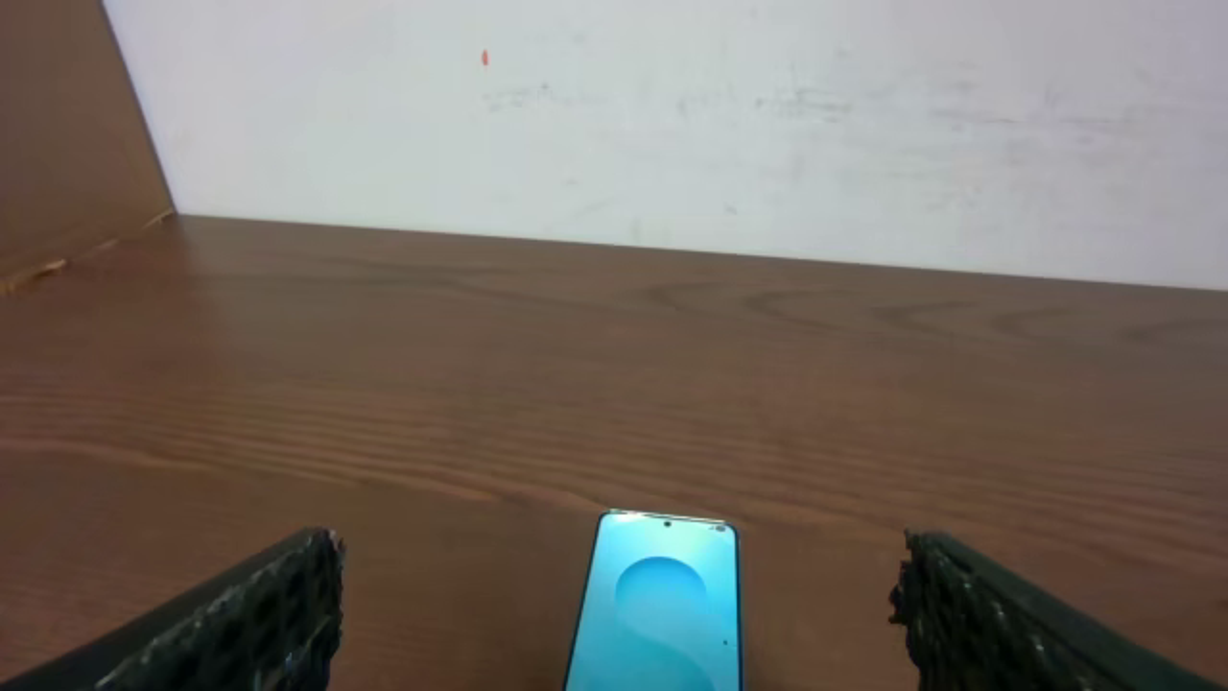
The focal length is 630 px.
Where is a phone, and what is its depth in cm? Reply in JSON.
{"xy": [659, 624], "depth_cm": 26.4}
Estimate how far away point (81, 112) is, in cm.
54.6
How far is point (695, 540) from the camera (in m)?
0.301
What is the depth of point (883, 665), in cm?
25.8
